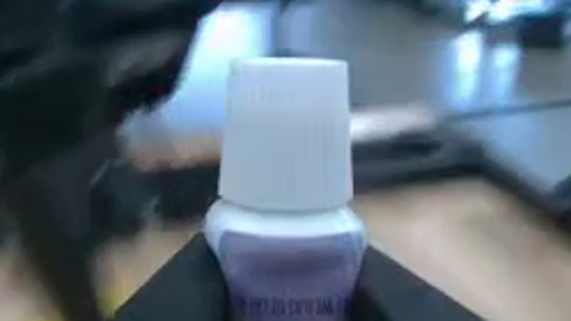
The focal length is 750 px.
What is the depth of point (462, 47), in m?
4.083
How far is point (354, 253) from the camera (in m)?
0.089
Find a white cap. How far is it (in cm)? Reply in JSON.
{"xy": [287, 115], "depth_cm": 8.9}
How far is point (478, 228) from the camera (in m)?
0.597
